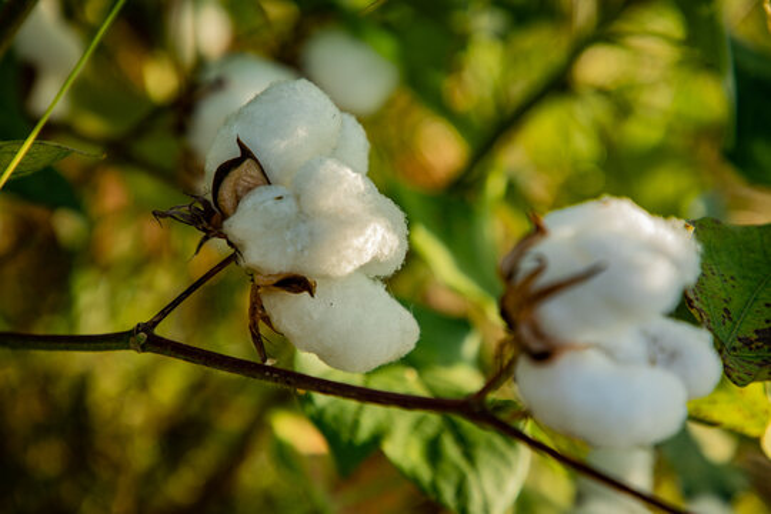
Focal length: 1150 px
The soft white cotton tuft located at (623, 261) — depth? The camera is 29.2 cm from the soft white cotton tuft located at (623, 261).
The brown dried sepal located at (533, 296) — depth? The camera is 29.7 cm from the brown dried sepal located at (533, 296).
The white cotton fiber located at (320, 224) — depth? The camera is 32.4 cm from the white cotton fiber located at (320, 224).
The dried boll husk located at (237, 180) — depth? The camera is 33.1 cm from the dried boll husk located at (237, 180).
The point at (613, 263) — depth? The camera is 29.3 cm from the point at (613, 263).
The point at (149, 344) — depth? The camera is 35.0 cm from the point at (149, 344).
